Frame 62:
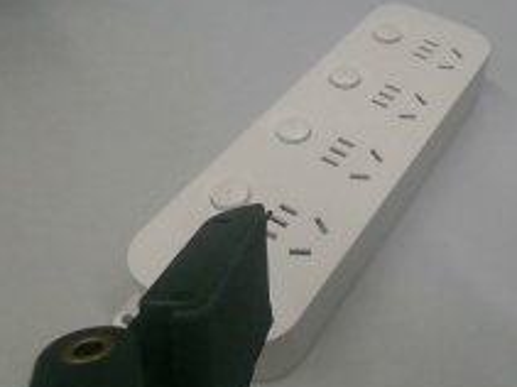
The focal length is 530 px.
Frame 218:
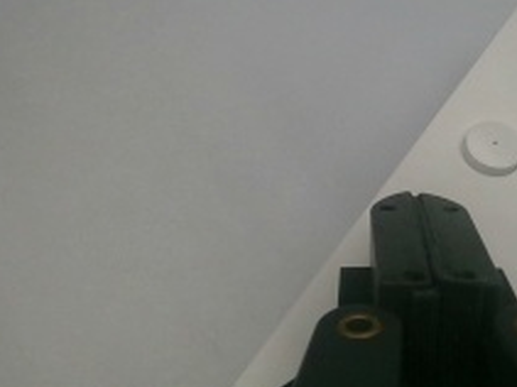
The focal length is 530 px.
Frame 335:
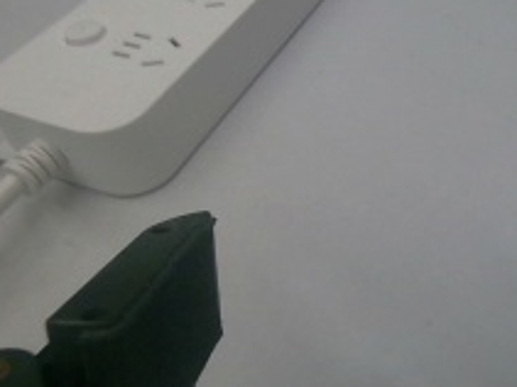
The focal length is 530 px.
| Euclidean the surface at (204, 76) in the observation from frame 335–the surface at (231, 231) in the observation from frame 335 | 6.1 centimetres |
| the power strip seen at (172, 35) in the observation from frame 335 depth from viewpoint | 21.1 centimetres |
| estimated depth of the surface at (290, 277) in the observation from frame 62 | 18.4 centimetres |
